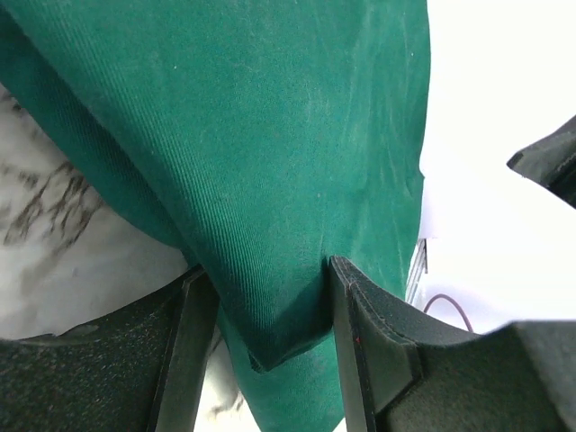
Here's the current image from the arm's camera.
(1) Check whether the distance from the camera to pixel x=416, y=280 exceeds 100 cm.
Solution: no
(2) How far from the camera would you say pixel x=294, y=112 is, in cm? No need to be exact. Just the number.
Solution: 11
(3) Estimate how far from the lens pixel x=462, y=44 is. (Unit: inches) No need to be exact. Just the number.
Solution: 23
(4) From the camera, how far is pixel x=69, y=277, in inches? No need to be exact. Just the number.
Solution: 5
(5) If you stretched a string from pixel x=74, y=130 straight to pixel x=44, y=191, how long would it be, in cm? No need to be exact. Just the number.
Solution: 4
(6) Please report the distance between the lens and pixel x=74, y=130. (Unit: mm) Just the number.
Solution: 84
